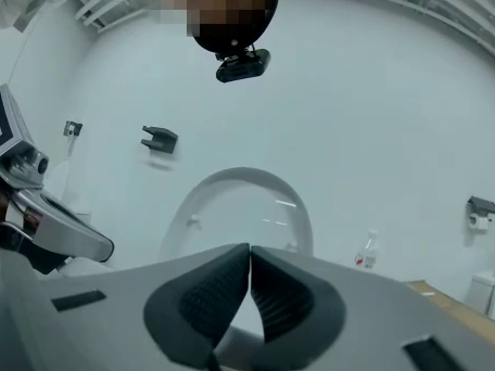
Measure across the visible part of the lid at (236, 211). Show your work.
True size ≈ 33.3 cm
Edge pixels: (174, 214), (306, 209)
Size in the image = √((306 − 174)² + (214 − 209)²) = 132 px
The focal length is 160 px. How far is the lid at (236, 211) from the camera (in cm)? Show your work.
Distance from the camera = focal length × true size / size in the image = 160 × 33.3 / 132 = 40.4 cm
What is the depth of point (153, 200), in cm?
74.2
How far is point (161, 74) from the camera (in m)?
0.954
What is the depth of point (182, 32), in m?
1.047
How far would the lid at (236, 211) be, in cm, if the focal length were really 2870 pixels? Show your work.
Distance from the camera = focal length × true size / size in the image = 2870 × 33.3 / 132 = 724.0 cm
